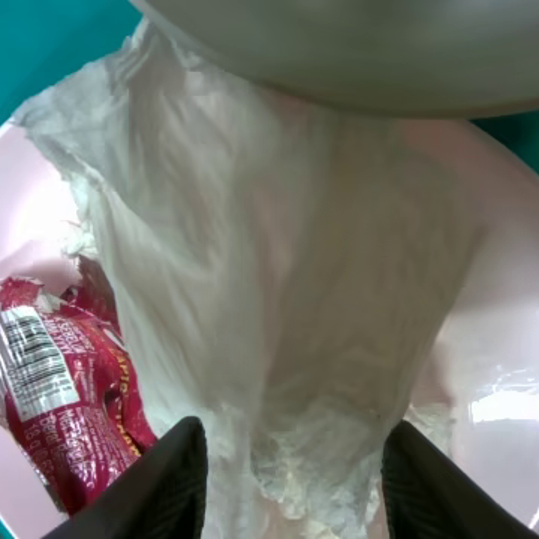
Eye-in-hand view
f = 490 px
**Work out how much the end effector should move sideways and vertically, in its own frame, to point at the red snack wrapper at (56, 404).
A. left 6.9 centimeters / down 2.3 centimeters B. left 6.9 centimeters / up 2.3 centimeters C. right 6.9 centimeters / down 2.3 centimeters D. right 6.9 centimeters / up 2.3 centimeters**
A. left 6.9 centimeters / down 2.3 centimeters

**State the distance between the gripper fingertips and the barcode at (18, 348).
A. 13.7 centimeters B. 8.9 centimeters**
B. 8.9 centimeters

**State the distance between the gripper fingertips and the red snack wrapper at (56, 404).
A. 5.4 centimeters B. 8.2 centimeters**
B. 8.2 centimeters

